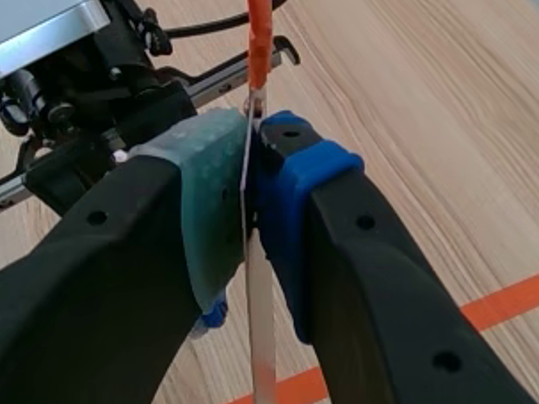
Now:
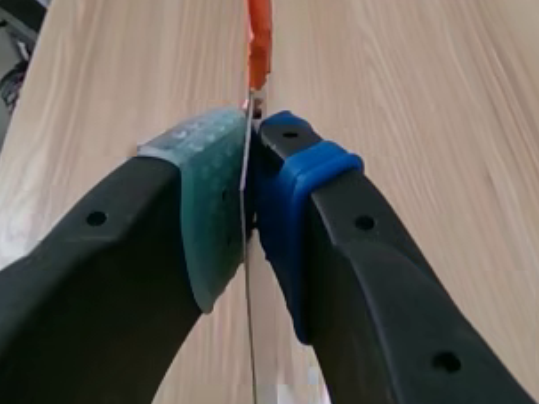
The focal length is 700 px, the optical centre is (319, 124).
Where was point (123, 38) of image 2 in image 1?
out of view
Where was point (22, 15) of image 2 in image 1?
out of view
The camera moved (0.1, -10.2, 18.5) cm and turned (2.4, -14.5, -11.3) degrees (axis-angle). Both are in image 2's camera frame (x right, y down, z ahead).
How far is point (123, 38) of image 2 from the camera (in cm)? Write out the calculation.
In image 1: out of view, so can't triangulate
Estimated depth ~ 60.6 cm
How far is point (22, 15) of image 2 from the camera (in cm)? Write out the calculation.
In image 1: out of view, so can't triangulate
Estimated depth ~ 108.7 cm
